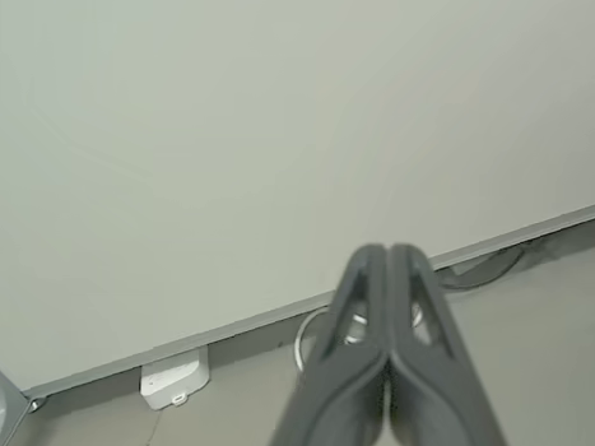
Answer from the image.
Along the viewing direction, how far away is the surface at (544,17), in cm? Maybe 60.4 cm.
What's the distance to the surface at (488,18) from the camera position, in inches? Roughly 24.0 in.
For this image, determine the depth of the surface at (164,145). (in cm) Its depth is about 72.5 cm.
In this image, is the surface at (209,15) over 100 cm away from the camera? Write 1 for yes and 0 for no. 0
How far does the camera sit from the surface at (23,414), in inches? Roughly 37.6 in.
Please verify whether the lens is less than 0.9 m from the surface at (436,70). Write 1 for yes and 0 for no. 1
